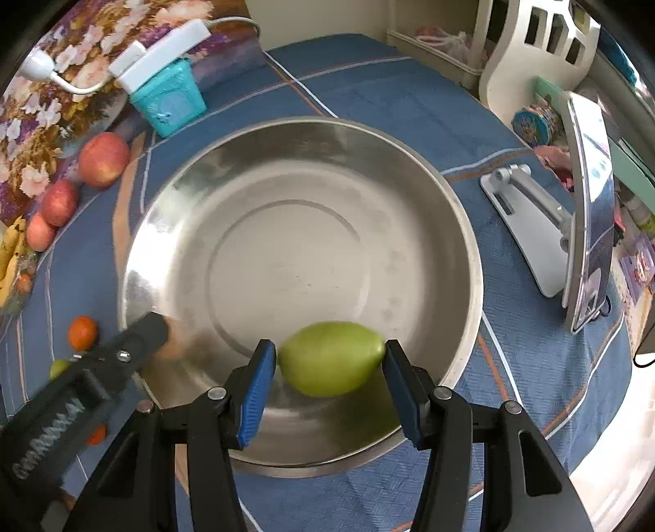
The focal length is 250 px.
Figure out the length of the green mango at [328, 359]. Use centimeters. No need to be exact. About 5 cm
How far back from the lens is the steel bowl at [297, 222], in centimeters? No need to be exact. About 17 cm
